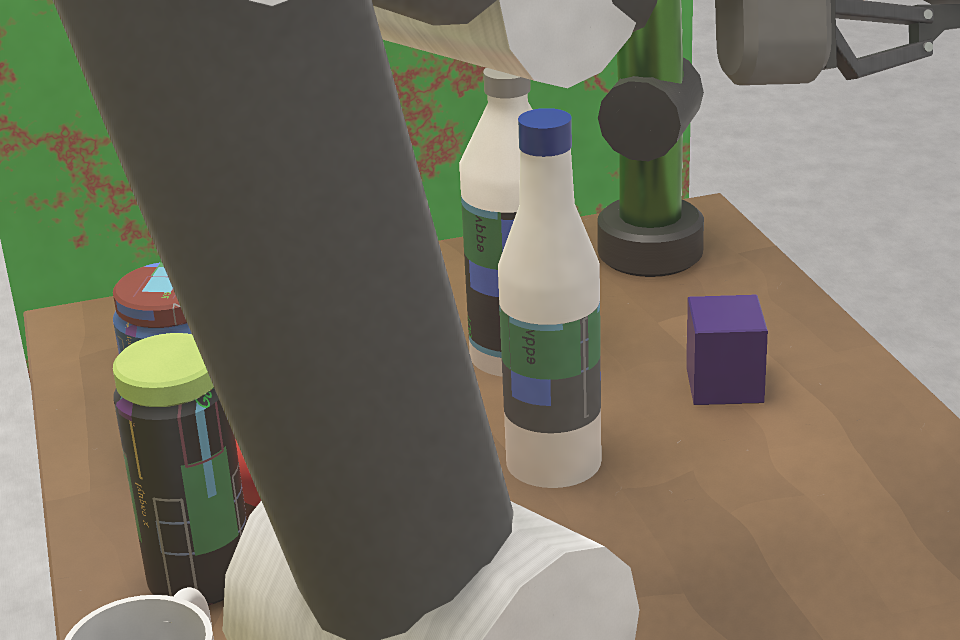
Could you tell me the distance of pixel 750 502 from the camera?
3.176 feet

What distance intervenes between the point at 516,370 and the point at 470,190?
0.494 feet

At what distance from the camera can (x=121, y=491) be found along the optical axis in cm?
100.7

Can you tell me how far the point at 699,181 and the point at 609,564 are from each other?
2959 millimetres

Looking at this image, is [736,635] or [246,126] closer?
[246,126]

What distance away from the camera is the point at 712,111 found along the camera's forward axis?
150.15 inches

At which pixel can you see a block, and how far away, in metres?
(726, 349), 1.044 metres

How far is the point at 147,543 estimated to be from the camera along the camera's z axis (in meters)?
0.885

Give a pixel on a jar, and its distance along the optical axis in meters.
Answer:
(178,465), 0.851 meters

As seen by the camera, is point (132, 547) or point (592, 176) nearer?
point (132, 547)

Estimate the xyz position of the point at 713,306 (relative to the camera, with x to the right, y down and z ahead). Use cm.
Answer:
(15.4, -0.9, 106.6)

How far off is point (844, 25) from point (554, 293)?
11.775 ft

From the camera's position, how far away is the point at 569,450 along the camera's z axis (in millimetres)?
978

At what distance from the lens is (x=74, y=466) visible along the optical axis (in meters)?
1.034

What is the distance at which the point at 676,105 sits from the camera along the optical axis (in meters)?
1.157

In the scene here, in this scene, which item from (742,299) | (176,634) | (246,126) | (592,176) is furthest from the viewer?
(592,176)

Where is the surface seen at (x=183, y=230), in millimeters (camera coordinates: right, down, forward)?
(-81, -24, 439)

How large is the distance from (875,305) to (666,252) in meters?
1.838

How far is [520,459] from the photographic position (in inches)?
38.98
